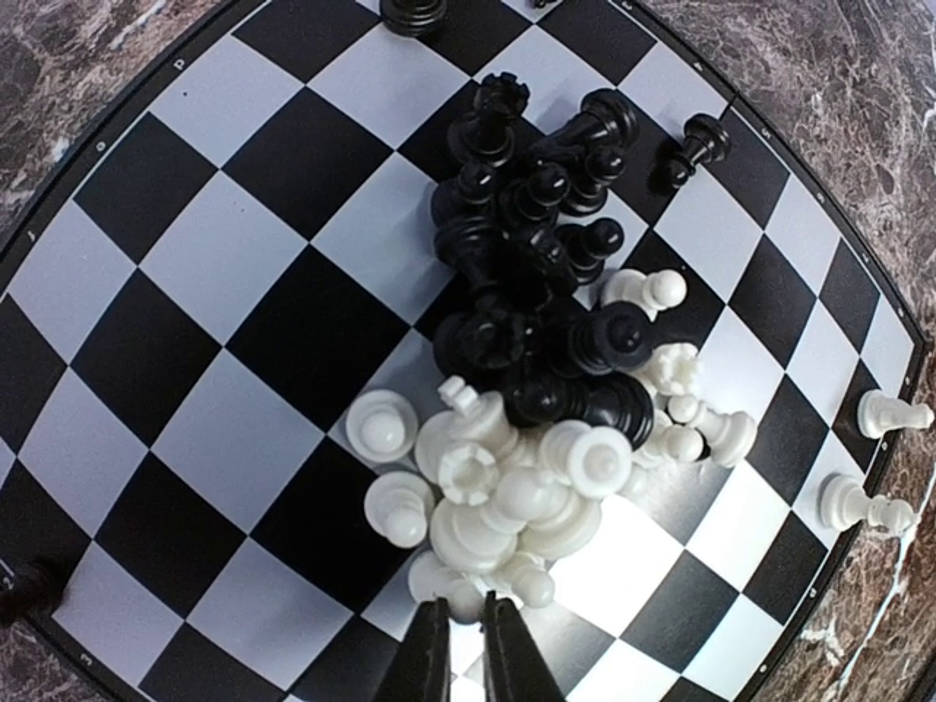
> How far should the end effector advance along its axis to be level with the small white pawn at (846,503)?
About 3.3cm along the axis.
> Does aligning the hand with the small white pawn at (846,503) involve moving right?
yep
